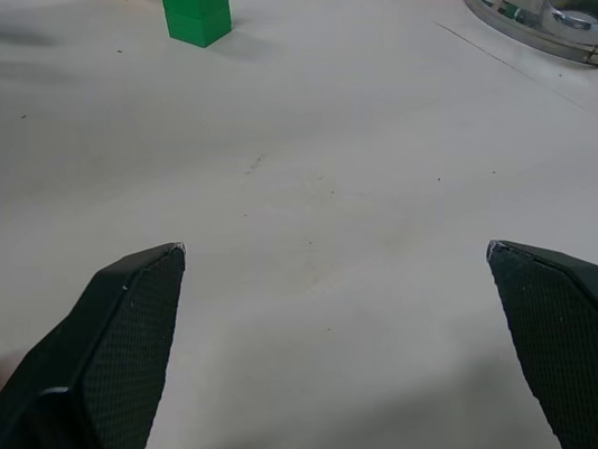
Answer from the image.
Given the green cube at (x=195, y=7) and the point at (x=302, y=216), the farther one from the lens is the green cube at (x=195, y=7).
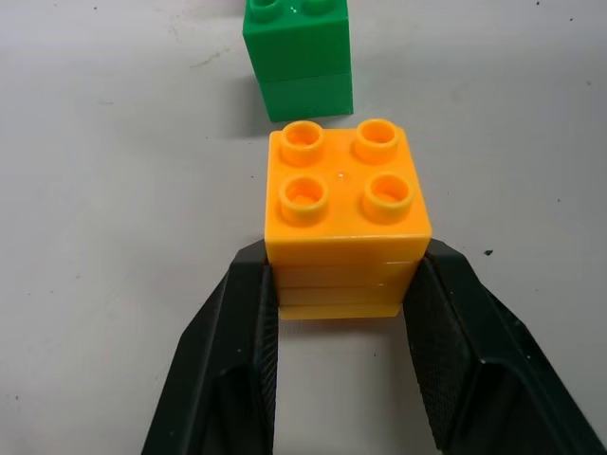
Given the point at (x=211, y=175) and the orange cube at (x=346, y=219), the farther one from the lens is the point at (x=211, y=175).
